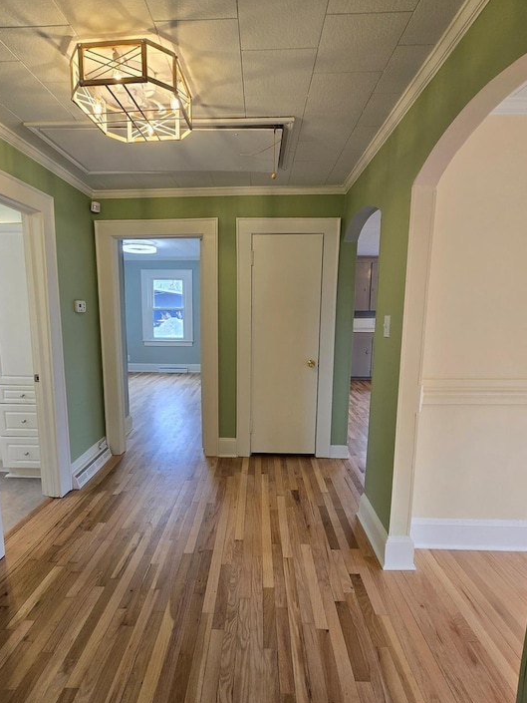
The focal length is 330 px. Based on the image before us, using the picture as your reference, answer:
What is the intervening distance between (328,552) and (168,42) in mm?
2609

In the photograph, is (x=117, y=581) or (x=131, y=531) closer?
(x=117, y=581)

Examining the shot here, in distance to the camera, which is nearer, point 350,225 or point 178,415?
point 350,225

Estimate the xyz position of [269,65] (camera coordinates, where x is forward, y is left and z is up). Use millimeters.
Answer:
(1419, -19, 1204)

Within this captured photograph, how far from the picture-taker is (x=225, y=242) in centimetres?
295

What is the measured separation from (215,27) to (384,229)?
1291 millimetres

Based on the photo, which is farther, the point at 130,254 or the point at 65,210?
the point at 130,254

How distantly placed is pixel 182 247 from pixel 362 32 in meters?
5.10

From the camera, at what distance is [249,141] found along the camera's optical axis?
78.9 inches

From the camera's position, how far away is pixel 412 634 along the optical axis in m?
1.49

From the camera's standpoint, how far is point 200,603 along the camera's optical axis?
157cm

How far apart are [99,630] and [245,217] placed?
114 inches

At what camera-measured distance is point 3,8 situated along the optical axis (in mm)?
1115

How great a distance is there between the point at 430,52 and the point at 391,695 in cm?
248

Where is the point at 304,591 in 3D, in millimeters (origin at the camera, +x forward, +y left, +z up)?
(1681, -204, -1236)

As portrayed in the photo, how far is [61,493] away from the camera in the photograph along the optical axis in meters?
2.43

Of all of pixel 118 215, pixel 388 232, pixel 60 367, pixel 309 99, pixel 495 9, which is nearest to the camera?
pixel 495 9

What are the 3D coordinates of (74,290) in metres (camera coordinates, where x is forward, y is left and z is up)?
(2.61, 1.54, 0.49)

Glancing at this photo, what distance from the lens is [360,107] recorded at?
172cm

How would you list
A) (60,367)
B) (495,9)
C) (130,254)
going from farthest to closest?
(130,254) → (60,367) → (495,9)

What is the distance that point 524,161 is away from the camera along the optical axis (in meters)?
1.81

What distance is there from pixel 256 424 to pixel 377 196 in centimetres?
213

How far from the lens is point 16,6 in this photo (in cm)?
111
